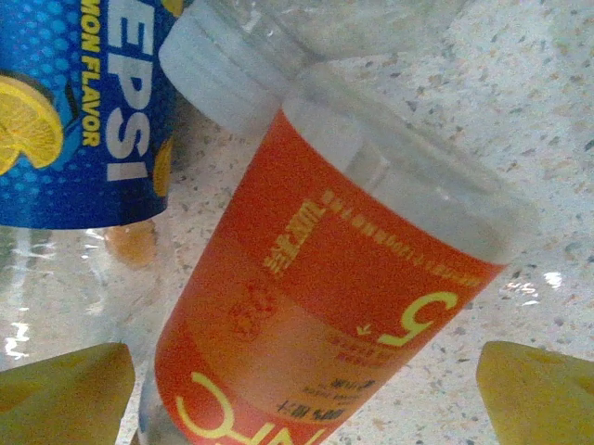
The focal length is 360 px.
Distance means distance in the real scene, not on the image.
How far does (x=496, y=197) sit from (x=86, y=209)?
0.113 m

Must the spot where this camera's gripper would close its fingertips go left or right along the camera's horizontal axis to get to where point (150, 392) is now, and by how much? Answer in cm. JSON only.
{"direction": "left", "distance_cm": 4.2}

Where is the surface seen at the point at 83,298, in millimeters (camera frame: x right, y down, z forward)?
(-61, 20, 102)

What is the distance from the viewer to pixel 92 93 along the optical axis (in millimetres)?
78

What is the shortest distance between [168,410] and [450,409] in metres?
0.101

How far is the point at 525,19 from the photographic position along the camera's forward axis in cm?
9.7

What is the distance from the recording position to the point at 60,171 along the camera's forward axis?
0.264 feet

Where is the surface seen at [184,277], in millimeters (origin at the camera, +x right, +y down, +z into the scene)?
(-46, 21, 145)

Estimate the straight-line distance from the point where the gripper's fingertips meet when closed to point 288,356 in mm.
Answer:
26

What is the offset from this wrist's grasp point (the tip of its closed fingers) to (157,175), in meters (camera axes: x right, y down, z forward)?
(-0.041, -0.049, 0.008)

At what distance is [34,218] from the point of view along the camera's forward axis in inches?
3.24

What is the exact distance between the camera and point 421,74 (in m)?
0.106

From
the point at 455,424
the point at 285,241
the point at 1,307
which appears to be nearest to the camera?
the point at 285,241

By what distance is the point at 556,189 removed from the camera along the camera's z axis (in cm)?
10.6

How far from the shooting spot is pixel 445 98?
0.348 ft

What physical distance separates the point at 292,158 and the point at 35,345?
0.101 metres

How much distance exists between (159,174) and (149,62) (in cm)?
3.0

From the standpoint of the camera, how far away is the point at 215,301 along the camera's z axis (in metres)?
0.074

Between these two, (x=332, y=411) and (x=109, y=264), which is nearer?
(x=332, y=411)

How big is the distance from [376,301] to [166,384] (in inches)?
2.32

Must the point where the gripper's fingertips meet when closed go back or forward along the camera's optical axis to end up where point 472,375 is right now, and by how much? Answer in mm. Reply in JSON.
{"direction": "forward", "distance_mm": 34}

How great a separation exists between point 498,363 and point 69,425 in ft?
0.304

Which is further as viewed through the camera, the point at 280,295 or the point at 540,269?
the point at 540,269

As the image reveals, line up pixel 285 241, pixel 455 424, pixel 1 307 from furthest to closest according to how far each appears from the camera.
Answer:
pixel 455 424 → pixel 1 307 → pixel 285 241

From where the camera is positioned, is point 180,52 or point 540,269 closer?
point 180,52

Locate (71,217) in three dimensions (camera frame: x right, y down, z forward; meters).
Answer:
(-0.053, -0.002, 0.085)

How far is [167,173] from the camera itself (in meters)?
0.110
